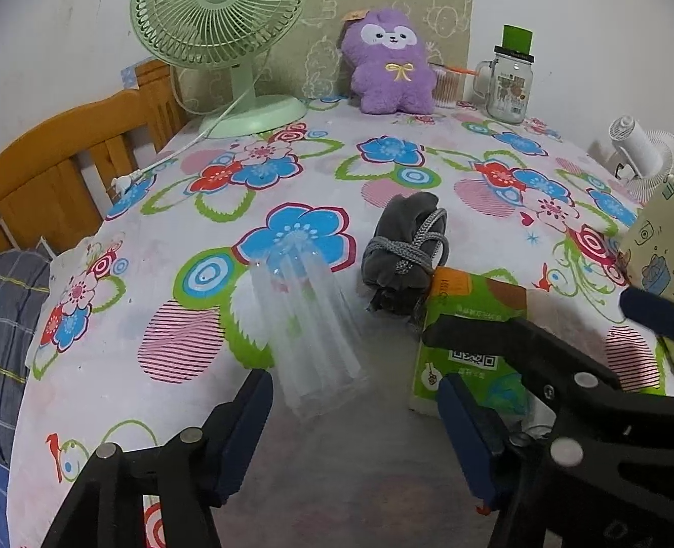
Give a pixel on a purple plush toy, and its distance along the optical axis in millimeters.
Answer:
(389,65), 394 millimeters

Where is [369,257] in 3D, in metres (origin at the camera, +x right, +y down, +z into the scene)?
(0.016, -0.008, 0.156)

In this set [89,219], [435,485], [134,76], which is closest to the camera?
[435,485]

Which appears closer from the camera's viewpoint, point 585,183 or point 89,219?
point 585,183

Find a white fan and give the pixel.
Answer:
(647,152)

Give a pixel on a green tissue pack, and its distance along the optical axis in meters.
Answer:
(466, 301), 0.140 meters

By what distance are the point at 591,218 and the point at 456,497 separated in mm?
304

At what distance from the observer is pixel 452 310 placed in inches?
5.40

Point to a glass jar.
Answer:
(509,84)

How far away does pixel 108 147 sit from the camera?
0.480 meters

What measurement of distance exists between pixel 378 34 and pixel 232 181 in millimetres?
348

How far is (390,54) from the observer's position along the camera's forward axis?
38.9cm

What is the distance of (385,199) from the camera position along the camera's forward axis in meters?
0.253

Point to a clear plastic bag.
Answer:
(311, 324)

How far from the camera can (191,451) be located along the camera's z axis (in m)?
0.066

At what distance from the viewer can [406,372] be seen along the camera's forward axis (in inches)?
5.73

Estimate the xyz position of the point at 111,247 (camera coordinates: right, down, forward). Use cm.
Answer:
(-20.6, -2.7, 23.0)

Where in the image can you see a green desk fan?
(220,16)

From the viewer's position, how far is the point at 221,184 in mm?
287

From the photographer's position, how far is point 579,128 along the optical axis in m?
0.579

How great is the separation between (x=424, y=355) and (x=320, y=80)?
0.561 metres

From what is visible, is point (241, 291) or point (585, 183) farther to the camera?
point (585, 183)

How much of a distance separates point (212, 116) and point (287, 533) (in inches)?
20.40
